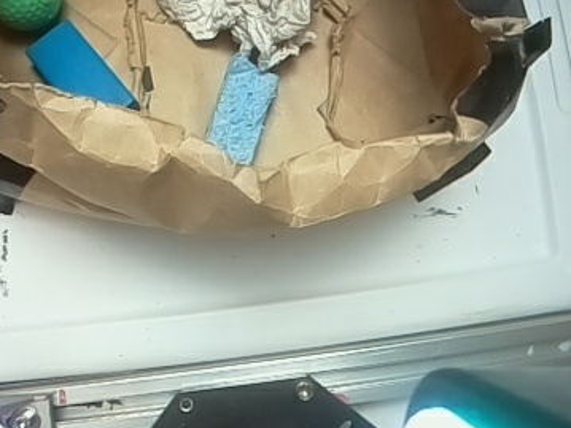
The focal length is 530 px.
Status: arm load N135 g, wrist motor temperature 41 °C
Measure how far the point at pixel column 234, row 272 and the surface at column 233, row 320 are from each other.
around 1.0in
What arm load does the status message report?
N135 g
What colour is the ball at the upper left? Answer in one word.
Green
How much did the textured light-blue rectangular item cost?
The photo doesn't show its price, so I can't tell.
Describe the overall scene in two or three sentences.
An open brown paper container with a crinkled rim sits on a white surface, with dark tape at its edges. Inside are a green ball, a smooth blue block, a textured light-blue rectangular piece and some crumpled pale material. A metal rail and a black bracket with screws run along the bottom of the view, with a blurry teal object at the lower right.
